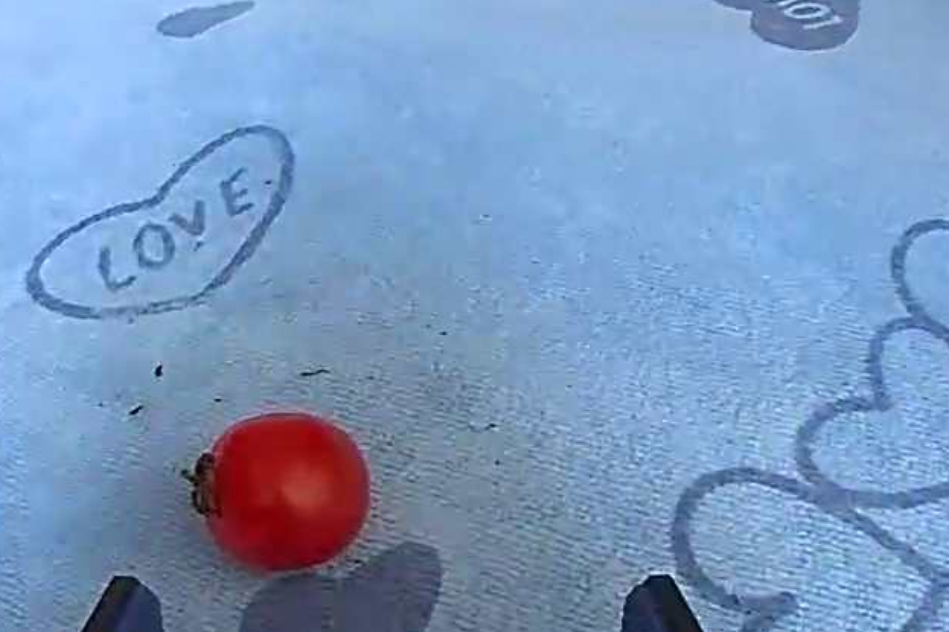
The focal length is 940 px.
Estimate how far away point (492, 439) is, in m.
0.184
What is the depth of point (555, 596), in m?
0.158
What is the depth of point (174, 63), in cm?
30.8
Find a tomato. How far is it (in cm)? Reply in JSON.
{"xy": [281, 492], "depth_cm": 15.6}
